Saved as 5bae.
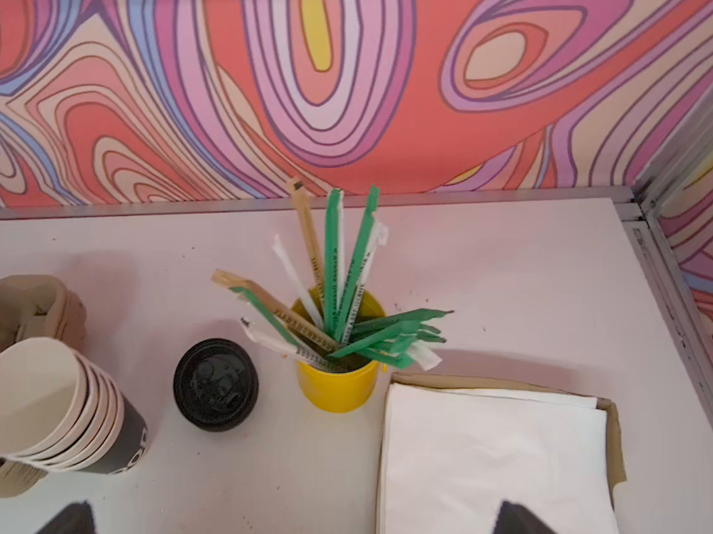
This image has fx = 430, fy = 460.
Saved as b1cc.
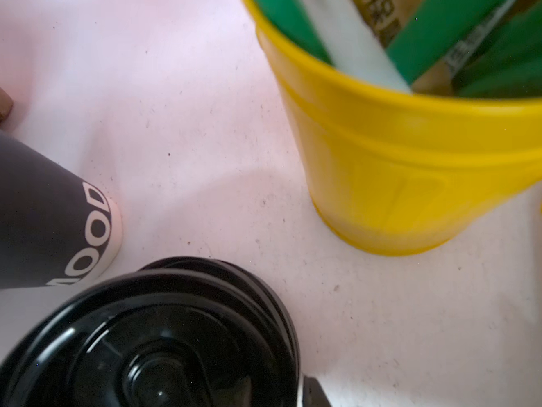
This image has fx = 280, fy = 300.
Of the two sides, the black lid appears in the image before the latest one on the left.
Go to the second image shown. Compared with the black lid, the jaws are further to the right in the image.
